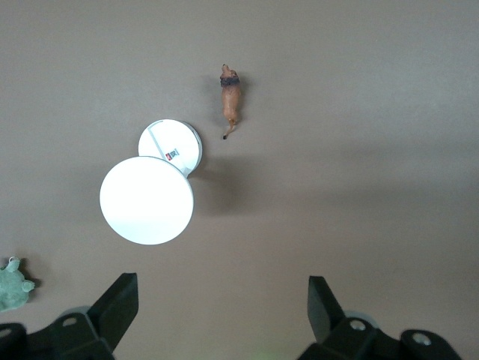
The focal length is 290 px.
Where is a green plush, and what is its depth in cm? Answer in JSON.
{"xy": [11, 285], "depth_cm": 63.0}
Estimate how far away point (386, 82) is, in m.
0.541
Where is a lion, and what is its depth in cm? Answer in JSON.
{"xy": [230, 98], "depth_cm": 50.3}
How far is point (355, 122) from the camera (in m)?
0.558
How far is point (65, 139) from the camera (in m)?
0.590
